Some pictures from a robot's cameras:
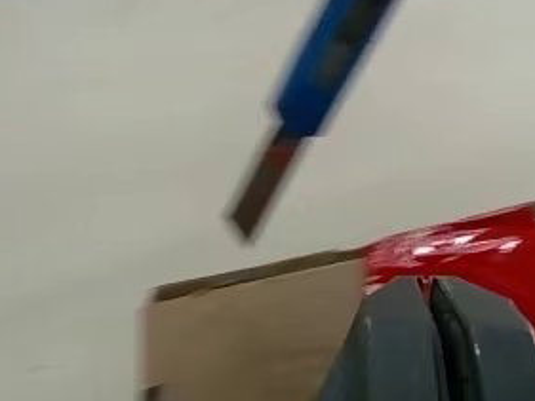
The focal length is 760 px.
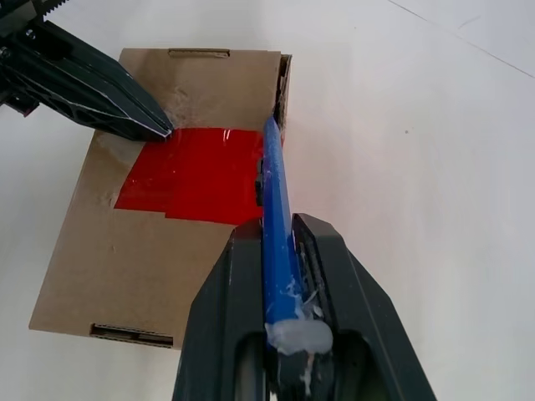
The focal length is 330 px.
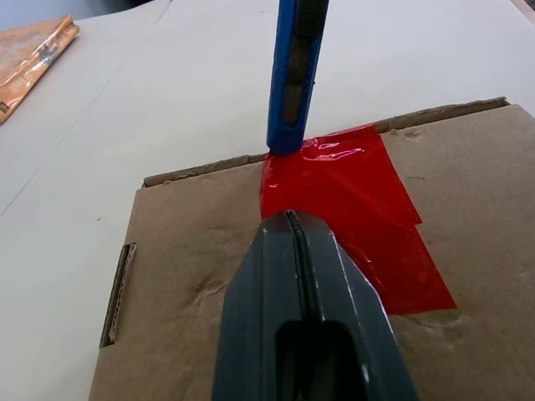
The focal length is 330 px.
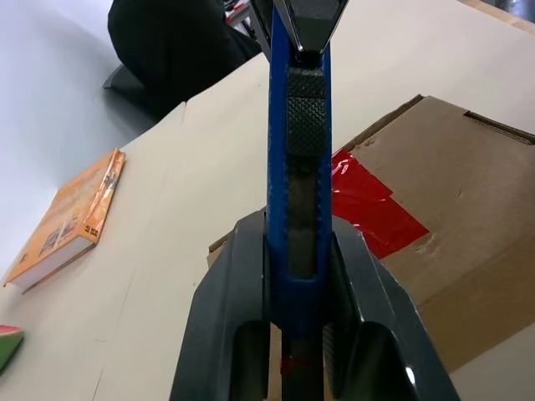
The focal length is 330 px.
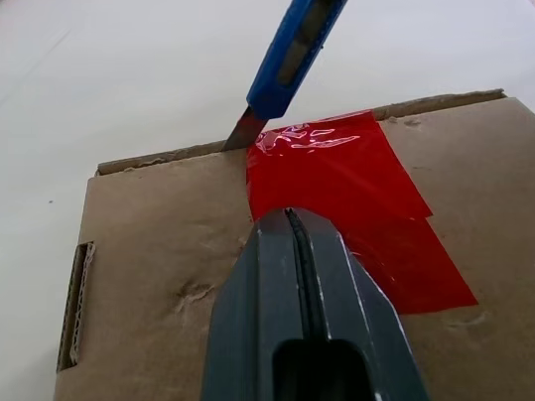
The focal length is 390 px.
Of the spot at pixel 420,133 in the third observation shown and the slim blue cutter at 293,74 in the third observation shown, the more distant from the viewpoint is the spot at pixel 420,133 in the third observation shown.
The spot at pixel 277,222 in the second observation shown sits 8.0 cm from the camera.
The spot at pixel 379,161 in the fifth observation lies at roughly 12.1 cm from the camera.
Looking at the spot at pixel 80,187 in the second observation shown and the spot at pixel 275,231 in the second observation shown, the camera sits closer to the spot at pixel 275,231 in the second observation shown.
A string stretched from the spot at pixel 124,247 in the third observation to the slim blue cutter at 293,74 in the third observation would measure 8.2 cm.
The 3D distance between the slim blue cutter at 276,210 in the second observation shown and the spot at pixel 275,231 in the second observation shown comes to 1.0 cm.
